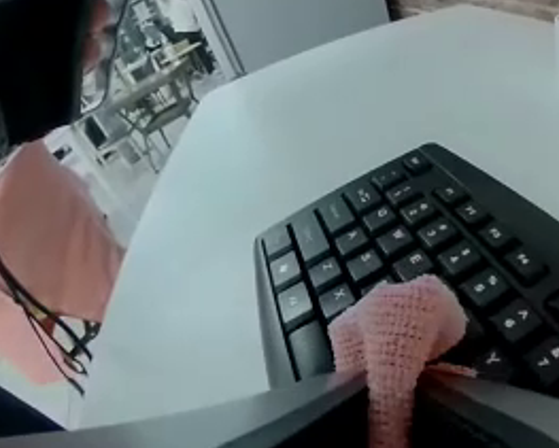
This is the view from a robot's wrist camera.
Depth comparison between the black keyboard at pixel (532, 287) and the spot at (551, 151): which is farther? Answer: I think the spot at (551, 151).
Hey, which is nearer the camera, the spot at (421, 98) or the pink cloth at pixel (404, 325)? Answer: the pink cloth at pixel (404, 325)
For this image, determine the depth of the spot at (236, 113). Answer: The spot at (236, 113) sits about 0.479 m away.
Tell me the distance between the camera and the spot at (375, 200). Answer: I'd estimate 0.180 m.
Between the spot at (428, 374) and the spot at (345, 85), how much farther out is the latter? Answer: 0.299 m more distance.
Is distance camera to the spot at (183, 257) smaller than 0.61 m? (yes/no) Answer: yes
